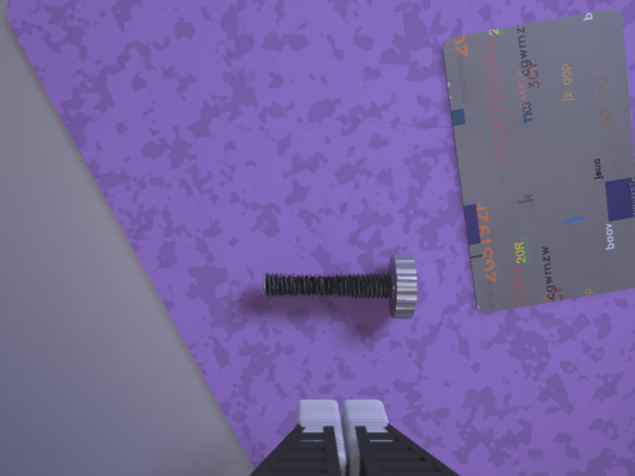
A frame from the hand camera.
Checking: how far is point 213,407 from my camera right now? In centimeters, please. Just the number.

17.3

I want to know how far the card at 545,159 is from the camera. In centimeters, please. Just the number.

16.1

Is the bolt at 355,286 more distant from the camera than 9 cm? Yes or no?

Yes.

